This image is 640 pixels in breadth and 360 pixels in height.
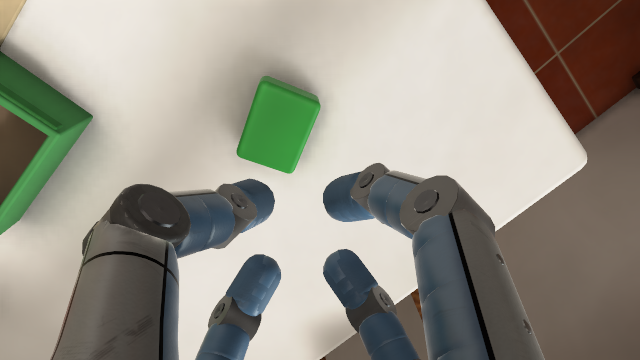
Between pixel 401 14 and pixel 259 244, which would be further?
pixel 259 244

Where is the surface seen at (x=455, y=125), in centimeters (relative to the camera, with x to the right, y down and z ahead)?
(11.6, -4.7, 28.8)

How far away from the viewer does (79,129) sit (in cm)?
25.1

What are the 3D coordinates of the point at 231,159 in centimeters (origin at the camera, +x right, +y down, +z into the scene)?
(-7.6, -1.8, 28.6)

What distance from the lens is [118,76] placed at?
0.249m

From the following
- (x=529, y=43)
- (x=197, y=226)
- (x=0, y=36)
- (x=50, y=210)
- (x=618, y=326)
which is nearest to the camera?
(x=197, y=226)

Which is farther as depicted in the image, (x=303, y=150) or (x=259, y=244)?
(x=259, y=244)

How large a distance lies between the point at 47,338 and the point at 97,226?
429 mm

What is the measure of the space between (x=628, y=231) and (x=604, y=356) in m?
0.330

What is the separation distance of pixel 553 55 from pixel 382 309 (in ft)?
4.065

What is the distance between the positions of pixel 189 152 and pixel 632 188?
117.1 cm

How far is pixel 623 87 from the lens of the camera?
1.107 metres

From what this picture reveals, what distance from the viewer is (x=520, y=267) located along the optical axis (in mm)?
1022

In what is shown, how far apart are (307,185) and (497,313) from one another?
25.9cm

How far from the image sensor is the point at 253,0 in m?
0.234

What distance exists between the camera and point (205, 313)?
0.366 meters

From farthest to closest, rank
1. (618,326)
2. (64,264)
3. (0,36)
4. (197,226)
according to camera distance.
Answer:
(618,326), (64,264), (0,36), (197,226)

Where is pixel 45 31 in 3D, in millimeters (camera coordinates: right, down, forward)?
(-190, -103, 232)

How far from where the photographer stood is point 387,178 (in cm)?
9.1

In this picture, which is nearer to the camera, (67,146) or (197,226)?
(197,226)

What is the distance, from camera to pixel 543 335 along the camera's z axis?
86.7 centimetres

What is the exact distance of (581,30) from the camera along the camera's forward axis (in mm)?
1013

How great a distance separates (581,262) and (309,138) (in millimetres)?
985
